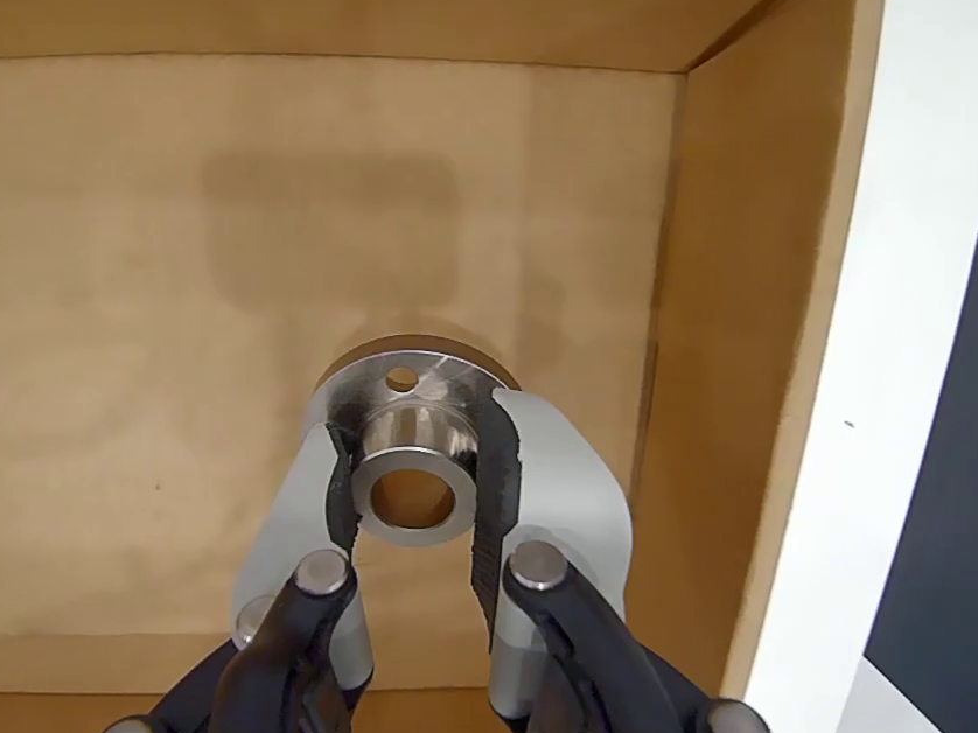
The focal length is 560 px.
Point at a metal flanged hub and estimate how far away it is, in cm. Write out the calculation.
Position in the image: (407, 396)
Edges: (369, 531), (431, 339)
Size in the image = sqrt((431 - 369)^2 + (531 - 339)^2) = 202 px
Real size ≈ 4.8 cm
Distance from the camera = focal length * real size / size in the image = 560 * 4.8 / 202 = 13.3 cm
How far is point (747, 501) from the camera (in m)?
0.124
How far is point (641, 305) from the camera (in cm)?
16.7
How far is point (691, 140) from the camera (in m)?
0.146
